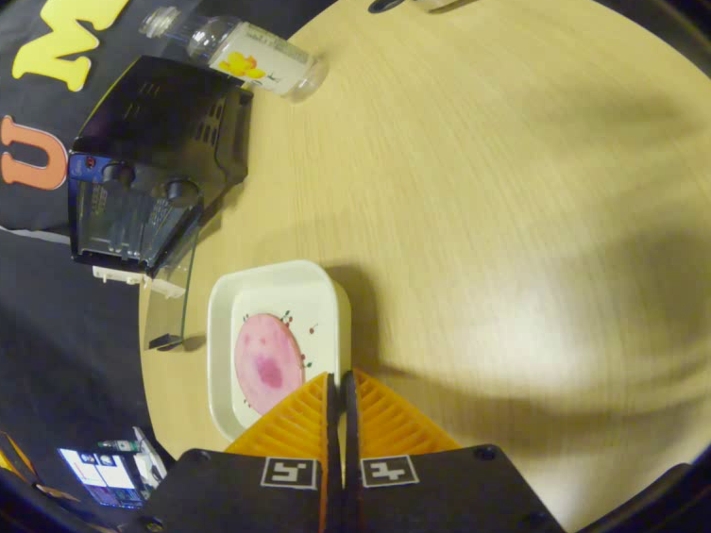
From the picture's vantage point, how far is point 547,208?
11.1 centimetres

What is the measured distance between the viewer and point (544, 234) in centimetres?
11.1

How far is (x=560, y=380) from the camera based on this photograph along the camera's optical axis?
0.312 feet

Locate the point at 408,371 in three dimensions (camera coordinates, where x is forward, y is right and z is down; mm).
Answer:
(147, 28, 62)

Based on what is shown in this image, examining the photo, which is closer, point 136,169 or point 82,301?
point 136,169

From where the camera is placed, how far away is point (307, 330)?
174 mm

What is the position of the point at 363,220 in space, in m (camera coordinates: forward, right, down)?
(0.183, 0.005, -0.032)

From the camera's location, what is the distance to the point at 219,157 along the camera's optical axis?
0.950 feet

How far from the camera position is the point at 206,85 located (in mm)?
309

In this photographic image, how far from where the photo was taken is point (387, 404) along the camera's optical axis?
4.32 inches

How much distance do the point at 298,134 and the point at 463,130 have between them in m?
0.168

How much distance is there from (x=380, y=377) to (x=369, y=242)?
3.48 inches

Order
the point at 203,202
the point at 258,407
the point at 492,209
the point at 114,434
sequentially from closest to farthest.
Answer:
the point at 492,209 → the point at 258,407 → the point at 203,202 → the point at 114,434

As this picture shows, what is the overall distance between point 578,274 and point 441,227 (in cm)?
7.3

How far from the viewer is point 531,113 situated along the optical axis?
4.54 inches

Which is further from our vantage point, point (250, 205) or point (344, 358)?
point (250, 205)

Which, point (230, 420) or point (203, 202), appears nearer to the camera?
point (230, 420)

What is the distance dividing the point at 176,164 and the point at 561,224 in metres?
0.314

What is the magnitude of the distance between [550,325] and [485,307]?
0.032 meters

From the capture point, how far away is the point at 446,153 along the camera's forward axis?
0.149 m

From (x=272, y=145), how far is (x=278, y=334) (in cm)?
22.3

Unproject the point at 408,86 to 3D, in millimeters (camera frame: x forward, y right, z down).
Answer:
(172, 39, -140)

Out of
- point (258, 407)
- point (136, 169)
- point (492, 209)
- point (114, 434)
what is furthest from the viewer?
point (114, 434)
